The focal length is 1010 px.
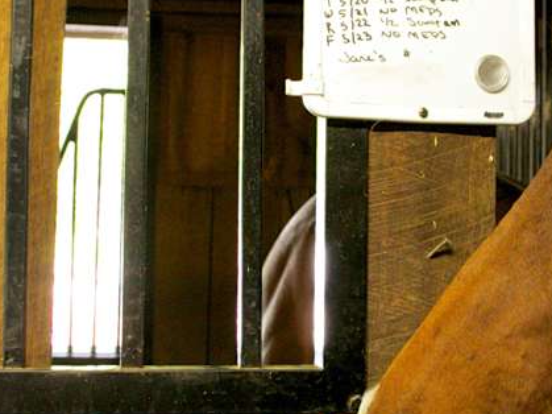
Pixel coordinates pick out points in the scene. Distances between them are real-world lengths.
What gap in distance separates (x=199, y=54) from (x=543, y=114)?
2.91 metres

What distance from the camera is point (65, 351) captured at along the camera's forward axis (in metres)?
5.33

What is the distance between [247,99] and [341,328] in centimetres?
27

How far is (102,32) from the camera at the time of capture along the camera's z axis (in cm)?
547

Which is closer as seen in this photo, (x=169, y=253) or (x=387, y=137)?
(x=387, y=137)

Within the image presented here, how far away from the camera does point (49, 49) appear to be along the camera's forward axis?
1091 millimetres

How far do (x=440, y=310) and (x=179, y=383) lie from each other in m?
0.33

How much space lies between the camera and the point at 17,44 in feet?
3.48

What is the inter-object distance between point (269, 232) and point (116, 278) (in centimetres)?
124

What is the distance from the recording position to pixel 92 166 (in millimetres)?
5936

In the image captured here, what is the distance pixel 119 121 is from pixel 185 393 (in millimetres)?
4967

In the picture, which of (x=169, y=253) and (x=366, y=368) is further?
(x=169, y=253)

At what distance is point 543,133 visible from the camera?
9.57ft

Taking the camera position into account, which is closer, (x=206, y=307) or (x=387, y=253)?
(x=387, y=253)

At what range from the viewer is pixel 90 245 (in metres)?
5.90

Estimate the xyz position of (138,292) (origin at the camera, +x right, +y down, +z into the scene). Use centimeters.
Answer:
(-14, 9, 107)

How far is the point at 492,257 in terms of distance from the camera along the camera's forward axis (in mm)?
827

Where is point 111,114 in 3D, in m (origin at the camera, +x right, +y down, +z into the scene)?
(-0.95, -0.54, 5.95)

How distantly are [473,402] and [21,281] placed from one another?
20.1 inches

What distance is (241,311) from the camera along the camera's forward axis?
107 cm

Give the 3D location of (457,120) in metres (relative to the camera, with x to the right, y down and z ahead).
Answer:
(0.19, -0.09, 1.07)
